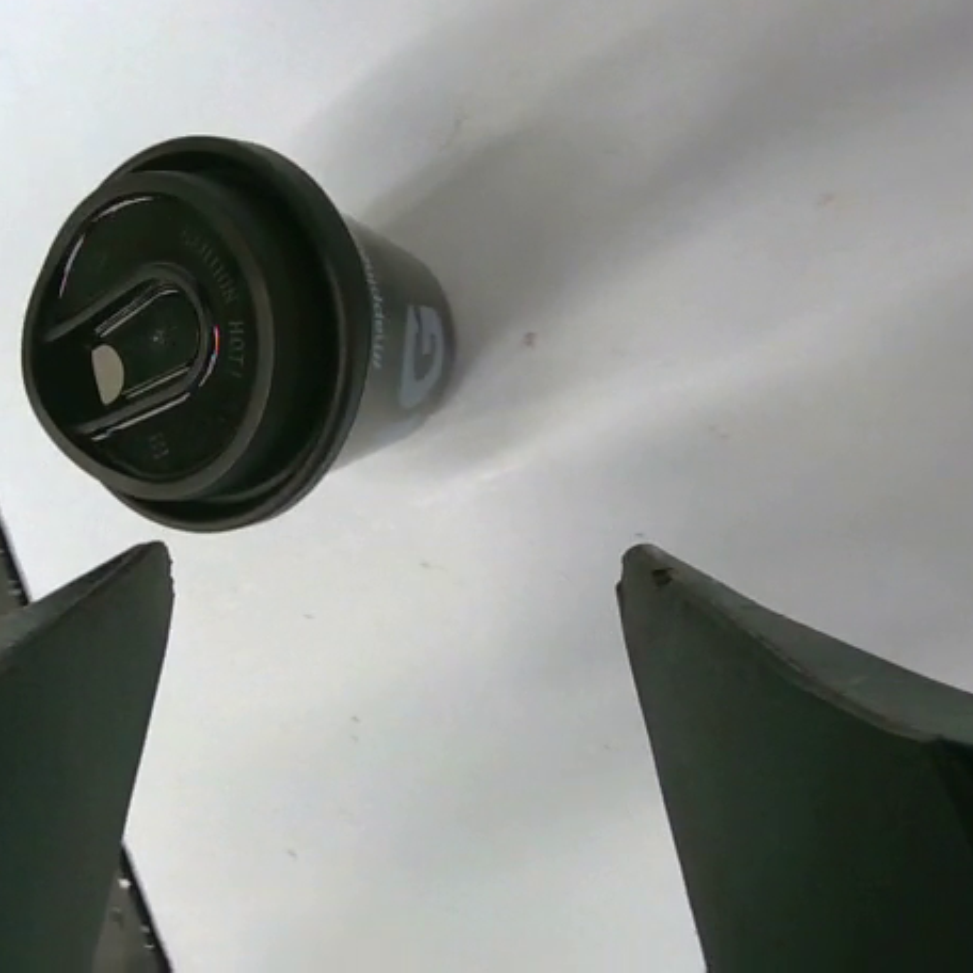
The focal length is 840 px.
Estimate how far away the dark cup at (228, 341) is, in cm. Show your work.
Physical size ≈ 7.8 cm
Edges: (114, 490), (333, 207)
Size in pixels = sqrt((333 - 114)^2 + (490 - 207)^2) = 358 px
Distance = focal length * physical size / size in pixels = 840 * 7.8 / 358 = 18.3 cm
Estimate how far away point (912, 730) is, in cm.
6.9
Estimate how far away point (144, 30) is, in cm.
30.2
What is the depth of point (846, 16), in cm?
20.7
